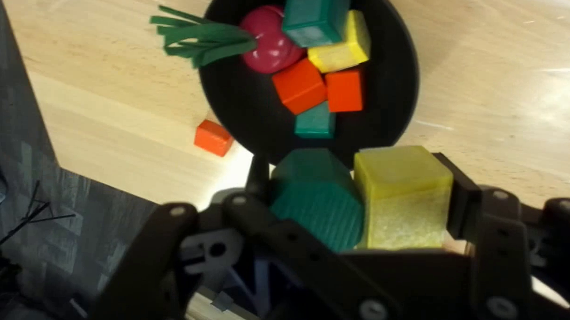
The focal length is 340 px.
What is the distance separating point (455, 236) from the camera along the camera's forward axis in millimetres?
136

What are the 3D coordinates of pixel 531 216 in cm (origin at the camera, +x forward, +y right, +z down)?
(11.5, 8.4, 1.9)

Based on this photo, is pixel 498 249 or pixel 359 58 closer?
pixel 498 249

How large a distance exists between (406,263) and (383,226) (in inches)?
1.69

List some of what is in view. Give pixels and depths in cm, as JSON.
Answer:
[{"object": "dark-red beetroot", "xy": [266, 40], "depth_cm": 25.8}, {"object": "yellow block", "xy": [406, 196], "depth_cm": 12.8}, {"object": "green block", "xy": [317, 200], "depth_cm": 13.0}]

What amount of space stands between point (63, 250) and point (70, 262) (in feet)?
0.545

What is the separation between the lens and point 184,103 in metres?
0.388

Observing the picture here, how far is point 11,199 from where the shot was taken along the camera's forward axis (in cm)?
255.1

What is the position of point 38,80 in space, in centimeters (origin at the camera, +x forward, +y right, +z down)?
(43.9, -31.0, -10.1)

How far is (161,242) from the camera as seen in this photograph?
0.096m

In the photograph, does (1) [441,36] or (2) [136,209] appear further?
(2) [136,209]

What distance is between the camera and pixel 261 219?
10.4 centimetres

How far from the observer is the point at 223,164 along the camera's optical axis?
42.9 cm

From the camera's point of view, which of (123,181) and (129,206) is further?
(129,206)

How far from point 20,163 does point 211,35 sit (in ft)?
8.466

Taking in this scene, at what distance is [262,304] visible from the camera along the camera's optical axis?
0.334 feet

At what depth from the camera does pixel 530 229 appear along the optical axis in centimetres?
11.1
